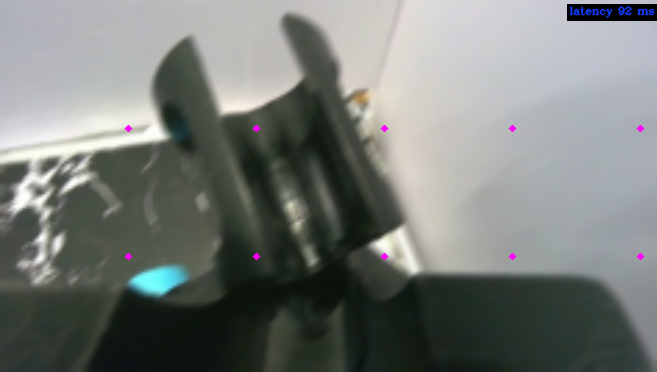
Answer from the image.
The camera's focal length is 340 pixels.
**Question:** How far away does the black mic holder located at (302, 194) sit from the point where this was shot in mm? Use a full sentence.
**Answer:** The distance from the camera to the black mic holder located at (302, 194) comes out to 74 mm.

